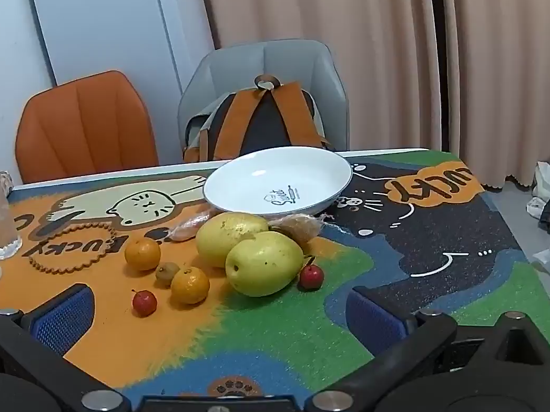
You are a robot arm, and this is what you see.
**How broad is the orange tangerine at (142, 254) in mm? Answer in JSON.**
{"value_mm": 44}

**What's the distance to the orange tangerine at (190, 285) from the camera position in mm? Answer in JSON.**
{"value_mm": 387}

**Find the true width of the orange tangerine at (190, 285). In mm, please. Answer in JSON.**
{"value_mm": 40}

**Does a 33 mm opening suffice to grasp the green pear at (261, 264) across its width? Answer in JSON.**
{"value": false}

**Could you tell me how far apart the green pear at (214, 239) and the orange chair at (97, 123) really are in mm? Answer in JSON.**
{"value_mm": 995}

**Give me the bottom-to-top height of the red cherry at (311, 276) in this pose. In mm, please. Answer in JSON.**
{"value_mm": 21}

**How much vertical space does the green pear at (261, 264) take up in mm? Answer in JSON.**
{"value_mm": 61}

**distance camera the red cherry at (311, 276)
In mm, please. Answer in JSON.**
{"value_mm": 375}

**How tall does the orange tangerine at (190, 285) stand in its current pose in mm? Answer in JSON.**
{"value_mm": 33}

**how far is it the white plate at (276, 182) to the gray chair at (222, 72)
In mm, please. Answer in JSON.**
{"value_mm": 592}

